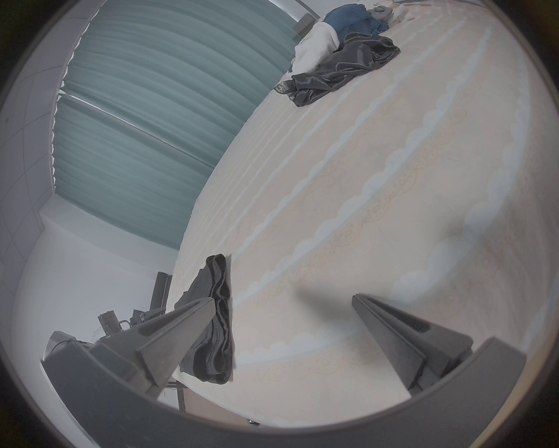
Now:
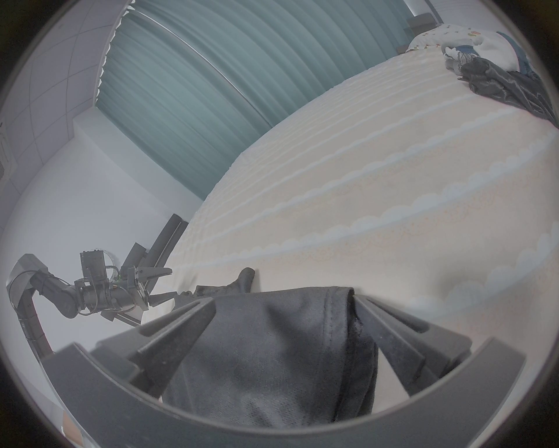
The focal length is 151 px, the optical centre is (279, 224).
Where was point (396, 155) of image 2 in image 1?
[244, 189]
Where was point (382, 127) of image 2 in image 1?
[246, 168]
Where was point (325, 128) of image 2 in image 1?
[231, 173]
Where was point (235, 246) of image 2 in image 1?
[199, 265]
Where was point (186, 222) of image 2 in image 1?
[171, 275]
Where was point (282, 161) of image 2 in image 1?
[213, 204]
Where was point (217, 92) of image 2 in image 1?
[158, 154]
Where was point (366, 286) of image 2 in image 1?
[228, 253]
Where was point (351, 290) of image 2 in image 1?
[222, 256]
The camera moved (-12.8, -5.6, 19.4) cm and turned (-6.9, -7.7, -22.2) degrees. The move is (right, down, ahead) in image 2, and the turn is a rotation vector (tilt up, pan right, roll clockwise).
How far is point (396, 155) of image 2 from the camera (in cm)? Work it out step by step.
Same point in image 1: (244, 189)
Lens distortion: too large to triangulate
Depth ≈ 13.8 cm
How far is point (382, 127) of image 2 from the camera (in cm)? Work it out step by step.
Same point in image 1: (246, 168)
Lens distortion: too large to triangulate
Depth ≈ 18.5 cm
